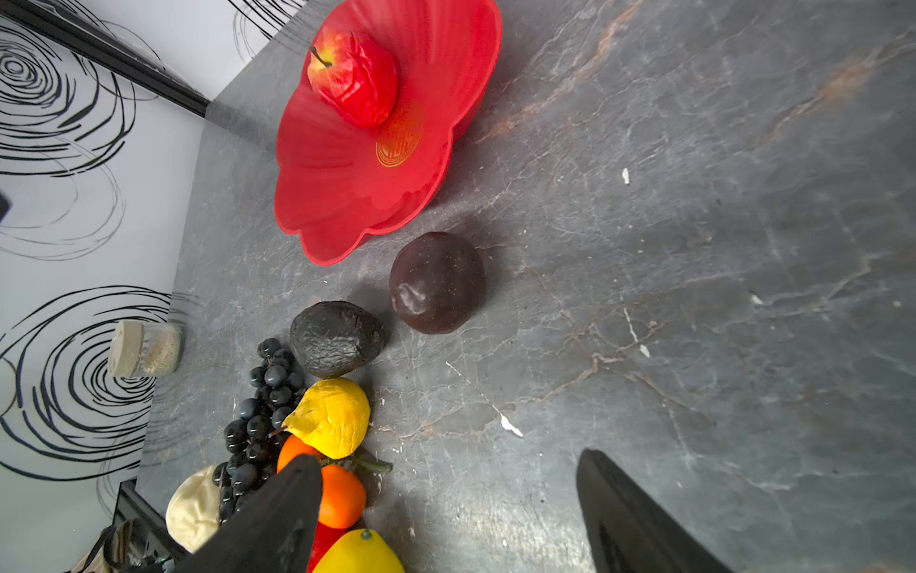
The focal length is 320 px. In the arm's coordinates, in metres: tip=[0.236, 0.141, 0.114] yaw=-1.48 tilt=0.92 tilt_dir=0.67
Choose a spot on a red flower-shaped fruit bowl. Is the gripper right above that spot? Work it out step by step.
Red flower-shaped fruit bowl: at (360, 180)
Going straight down, the gripper lands at: (555, 424)
Offset right in the image ≈ -0.171 m
Offset up in the image ≈ 0.201 m
Image right, in the arm's axes = (cos(yaw), sin(yaw)) = (cos(-1.48), sin(-1.48)) = (0.091, -0.996)
Image up, in the arm's axes = (-sin(yaw), cos(yaw)) = (0.996, 0.091)
Move = offset right * image right + offset up * image up = -0.171 * (0.091, -0.996) + 0.201 * (0.996, 0.091) = (0.185, 0.189) m
New position = tip + move = (0.236, 0.141) + (0.185, 0.189) = (0.421, 0.330) m
Length of the move = sqrt(0.185^2 + 0.189^2) = 0.264 m
Lined up (within 0.02 m)? 0.264 >= 0.02, so no
